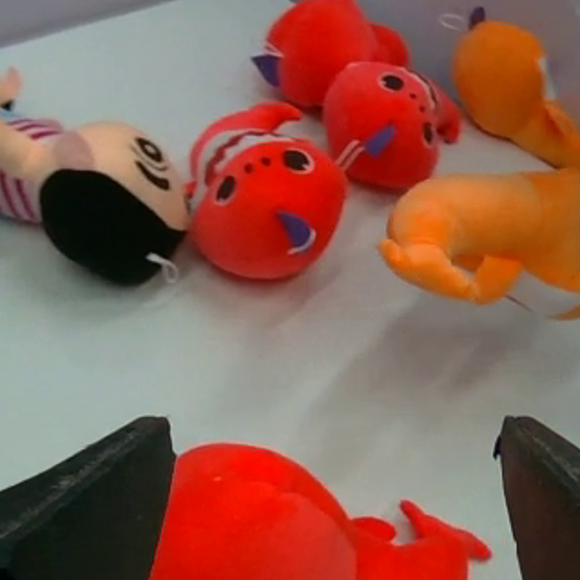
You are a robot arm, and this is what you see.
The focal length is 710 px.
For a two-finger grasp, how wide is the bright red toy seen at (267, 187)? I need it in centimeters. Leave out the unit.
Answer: 11
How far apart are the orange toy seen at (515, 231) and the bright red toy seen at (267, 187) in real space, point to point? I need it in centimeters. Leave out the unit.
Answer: 17
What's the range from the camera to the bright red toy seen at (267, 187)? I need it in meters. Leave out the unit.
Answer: 0.49
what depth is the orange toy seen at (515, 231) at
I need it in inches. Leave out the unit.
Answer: 18
